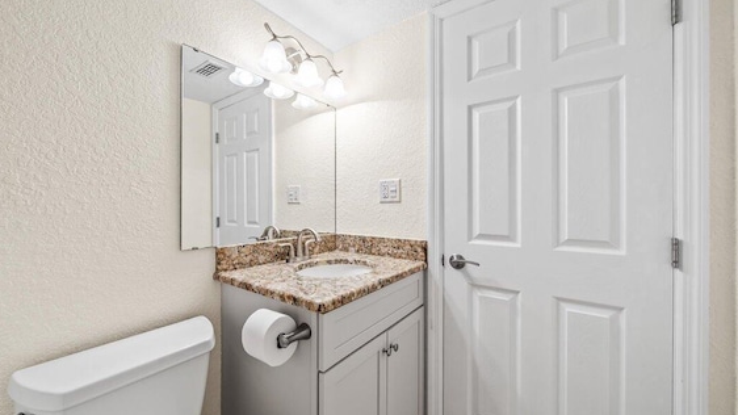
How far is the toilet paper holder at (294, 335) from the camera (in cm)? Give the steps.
Edges: (276, 343), (311, 329)
True span ≈ 11.5 cm
Span in the image = sqrt((311 - 276)^2 + (343 - 329)^2) = 38 px
Focal length ≈ 310 px
Depth = focal length * true span / span in the image = 310 * 11.5 / 38 = 93.8 cm
